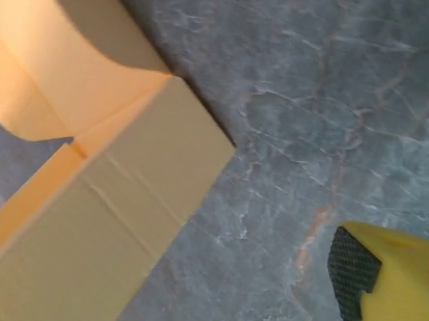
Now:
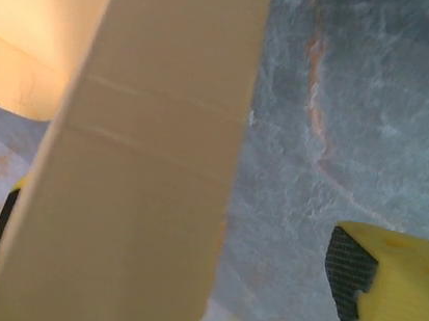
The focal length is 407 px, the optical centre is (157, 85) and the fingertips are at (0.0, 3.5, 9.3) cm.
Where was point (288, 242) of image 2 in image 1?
out of view
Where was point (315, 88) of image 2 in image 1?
[310, 239]
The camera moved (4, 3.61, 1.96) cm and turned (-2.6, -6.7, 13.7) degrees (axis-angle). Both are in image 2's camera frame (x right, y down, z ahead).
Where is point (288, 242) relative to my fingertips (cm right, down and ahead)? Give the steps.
Same point in image 1: out of view, so can't triangulate
Estimated depth: about 25.7 cm
Right of the camera = (x - centre x) * depth / focal length = (288 - 157) * 25.7 / 407 = 8.3 cm
Down from the camera = (y - centre y) * depth / focal length = (242 - 85) * 25.7 / 407 = 9.9 cm
Offset = (right, down, depth) - fingertips = (8.3, 9.9, 25.7) - (0.0, 3.5, 9.3) = (8.3, 6.4, 16.4) cm
Is that point where the fingertips would close? no
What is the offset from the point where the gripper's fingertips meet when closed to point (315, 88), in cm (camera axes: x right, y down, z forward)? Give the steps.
Same point in image 1: (310, 239)
Lens distortion: small
With the camera's turn undone = (310, 239) rotated by (2.6, 6.7, -13.7) degrees = (396, 179)
Disparity in y = 179 - 88 = 91 px
Pixels from centre = 179 - 85 = 94 px
Depth = (focal length * move down - pixels from centre * move ahead) / disparity = (407 * 3.61 - 94 * 1.96) / 91 = (1469.27 - 184.24) / 91 = 1285.03 / 91 = 14.1 cm
Right of the camera = (x - centre x) * depth / focal length = (315 - 157) * 14.1 / 407 = 5.5 cm
Down from the camera = (y - centre y) * depth / focal length = (88 - 85) * 14.1 / 407 = 0.1 cm
Offset = (right, down, depth) - fingertips = (5.5, 0.1, 14.1) - (0.0, 3.5, 9.3) = (5.5, -3.4, 4.8) cm
Is that point where the fingertips would close? no
